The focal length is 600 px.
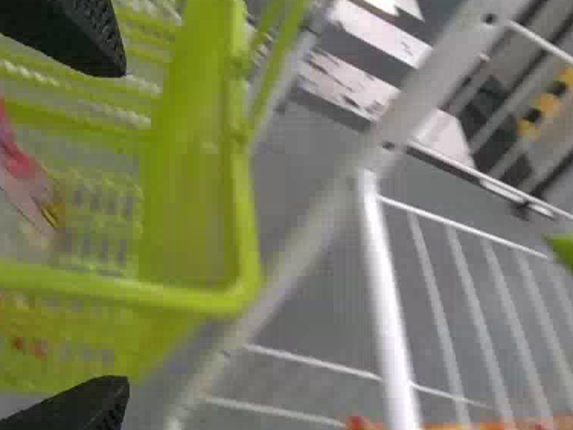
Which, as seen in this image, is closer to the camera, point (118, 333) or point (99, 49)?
point (99, 49)

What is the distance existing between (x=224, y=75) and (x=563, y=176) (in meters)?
2.785

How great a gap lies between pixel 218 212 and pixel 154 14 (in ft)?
0.731

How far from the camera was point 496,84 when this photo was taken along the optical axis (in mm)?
3207

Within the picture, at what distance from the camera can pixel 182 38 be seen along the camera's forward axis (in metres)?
0.550

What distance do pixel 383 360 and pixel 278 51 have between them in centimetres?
24.8

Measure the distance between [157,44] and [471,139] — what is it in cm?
246.4

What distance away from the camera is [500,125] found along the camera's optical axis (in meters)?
3.082

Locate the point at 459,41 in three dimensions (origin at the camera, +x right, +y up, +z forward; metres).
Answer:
(0.076, 0.076, 0.256)

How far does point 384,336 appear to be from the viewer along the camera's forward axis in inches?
8.99

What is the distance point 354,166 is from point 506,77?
3176 mm

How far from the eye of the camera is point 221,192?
0.417m

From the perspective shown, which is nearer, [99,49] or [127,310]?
[99,49]

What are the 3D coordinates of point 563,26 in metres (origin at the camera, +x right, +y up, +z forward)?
(1.427, 0.980, 2.956)

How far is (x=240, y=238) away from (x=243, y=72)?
15.1 cm

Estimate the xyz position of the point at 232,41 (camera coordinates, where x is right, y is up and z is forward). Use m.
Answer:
(-0.041, 0.136, 0.481)

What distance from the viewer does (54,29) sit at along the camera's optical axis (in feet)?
0.462

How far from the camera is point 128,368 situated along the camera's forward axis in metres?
0.392

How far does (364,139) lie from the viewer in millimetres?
296

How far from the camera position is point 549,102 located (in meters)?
2.952
